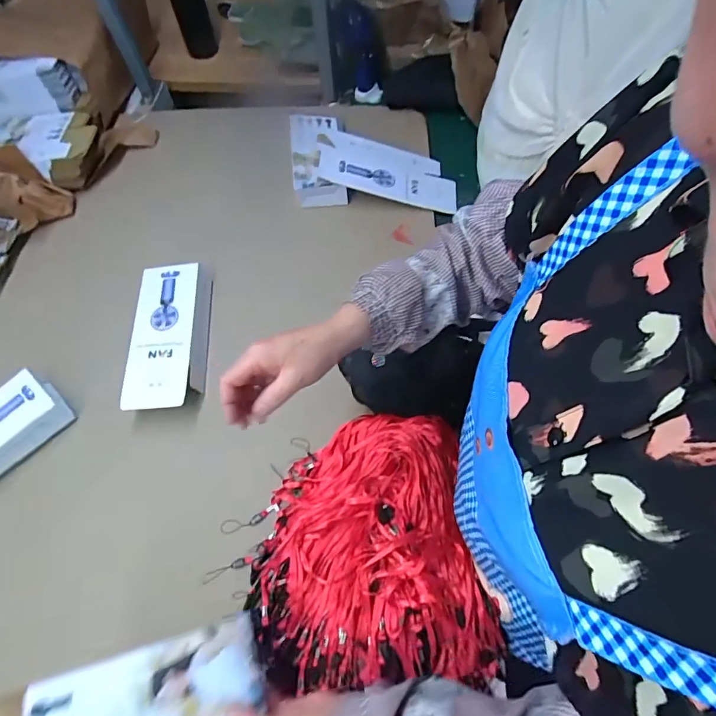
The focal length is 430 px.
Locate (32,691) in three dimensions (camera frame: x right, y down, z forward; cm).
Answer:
(-27.9, 28.6, 37.3)

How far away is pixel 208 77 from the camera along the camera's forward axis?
111.0cm

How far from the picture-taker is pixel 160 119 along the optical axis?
0.972m

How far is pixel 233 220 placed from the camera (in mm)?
1077

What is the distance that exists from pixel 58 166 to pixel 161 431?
583 mm

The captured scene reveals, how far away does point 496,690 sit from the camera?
0.518 m

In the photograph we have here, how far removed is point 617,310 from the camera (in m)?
0.243

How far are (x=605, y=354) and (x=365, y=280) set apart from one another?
246mm

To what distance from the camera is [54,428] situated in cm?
64.4

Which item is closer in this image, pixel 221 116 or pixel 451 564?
pixel 451 564

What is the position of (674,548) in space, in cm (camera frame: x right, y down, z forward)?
(14.5, 8.7, 19.8)

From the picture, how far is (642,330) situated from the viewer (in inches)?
8.94

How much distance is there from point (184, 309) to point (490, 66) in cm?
81.3

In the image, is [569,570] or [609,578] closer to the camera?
[609,578]

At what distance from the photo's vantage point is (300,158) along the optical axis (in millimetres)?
840

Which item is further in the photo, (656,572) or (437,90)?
(437,90)

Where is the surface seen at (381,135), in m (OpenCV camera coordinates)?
(0.053, -0.494, 0.965)

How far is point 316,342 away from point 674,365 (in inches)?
10.48

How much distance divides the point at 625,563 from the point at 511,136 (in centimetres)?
66.6

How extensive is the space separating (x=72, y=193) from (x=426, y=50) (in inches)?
32.75

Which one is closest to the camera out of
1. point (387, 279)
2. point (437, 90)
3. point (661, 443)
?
point (661, 443)

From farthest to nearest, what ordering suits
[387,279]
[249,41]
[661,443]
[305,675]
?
[249,41] > [305,675] > [387,279] > [661,443]

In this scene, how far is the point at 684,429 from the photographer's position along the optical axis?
0.625 ft
